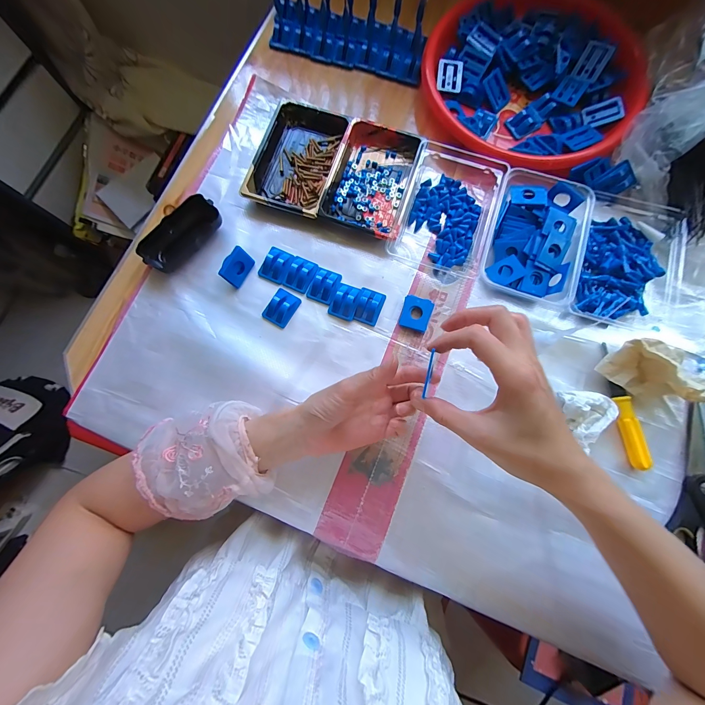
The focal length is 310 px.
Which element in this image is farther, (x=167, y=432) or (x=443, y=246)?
(x=443, y=246)

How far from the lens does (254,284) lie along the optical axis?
15.89 inches

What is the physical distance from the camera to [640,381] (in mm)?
373

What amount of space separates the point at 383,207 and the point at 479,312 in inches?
9.82

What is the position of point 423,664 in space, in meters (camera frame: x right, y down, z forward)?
(0.062, 0.272, 0.268)

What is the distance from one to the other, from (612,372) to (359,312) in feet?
1.00

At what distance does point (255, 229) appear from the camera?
41.8 centimetres

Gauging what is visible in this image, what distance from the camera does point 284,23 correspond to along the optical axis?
0.47 meters

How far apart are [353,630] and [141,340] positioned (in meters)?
0.40

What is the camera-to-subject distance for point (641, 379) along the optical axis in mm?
371

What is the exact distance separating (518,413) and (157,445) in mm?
331

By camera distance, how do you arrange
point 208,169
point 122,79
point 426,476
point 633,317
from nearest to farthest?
point 426,476
point 633,317
point 208,169
point 122,79

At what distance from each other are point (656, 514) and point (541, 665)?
0.46 metres

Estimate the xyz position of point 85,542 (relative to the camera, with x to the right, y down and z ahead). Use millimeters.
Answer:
(-233, 165, 268)

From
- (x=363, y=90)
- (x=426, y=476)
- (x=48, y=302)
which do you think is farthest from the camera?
(x=48, y=302)

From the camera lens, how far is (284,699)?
22.1 cm

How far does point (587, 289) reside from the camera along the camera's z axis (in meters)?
0.39

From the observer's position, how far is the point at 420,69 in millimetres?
452

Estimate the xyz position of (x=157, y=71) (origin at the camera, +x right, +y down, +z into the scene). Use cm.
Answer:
(-55.7, -80.0, 87.8)

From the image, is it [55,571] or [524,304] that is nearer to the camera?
[55,571]

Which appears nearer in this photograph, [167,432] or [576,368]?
[167,432]

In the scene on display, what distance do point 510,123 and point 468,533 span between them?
551 mm

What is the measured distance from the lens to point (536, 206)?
0.40 m
